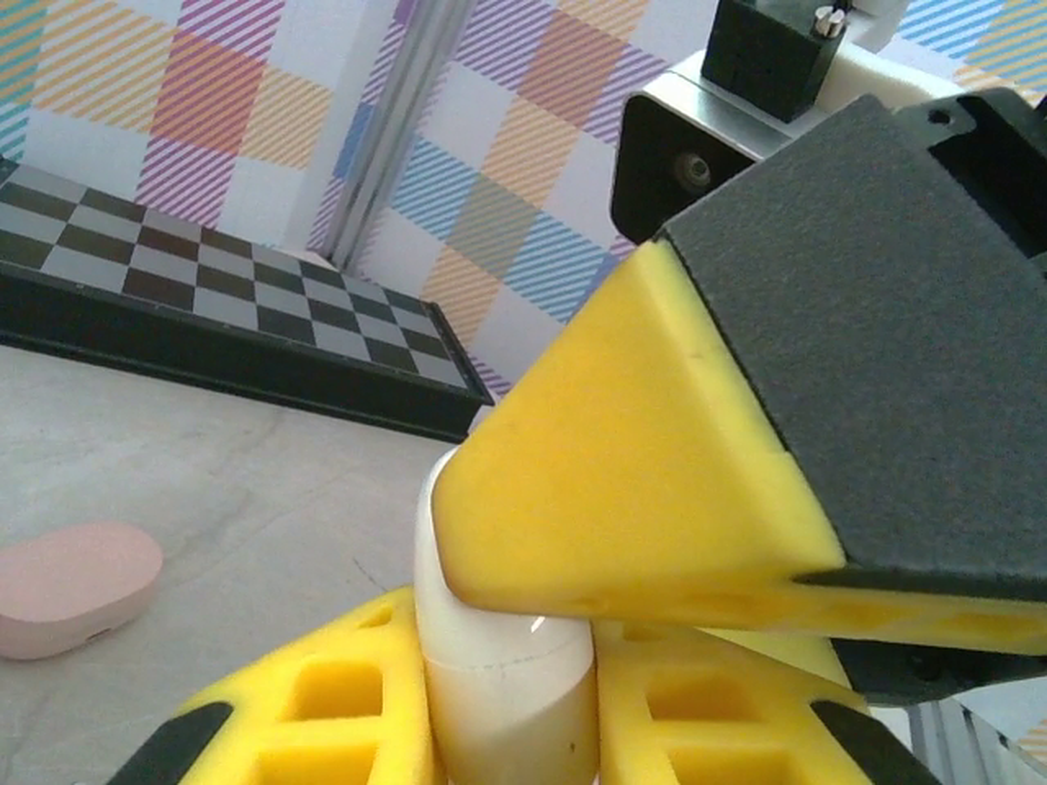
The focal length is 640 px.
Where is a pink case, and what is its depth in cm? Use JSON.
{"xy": [77, 581], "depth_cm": 22.9}
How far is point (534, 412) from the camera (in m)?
0.066
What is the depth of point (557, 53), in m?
0.644
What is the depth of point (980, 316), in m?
0.056
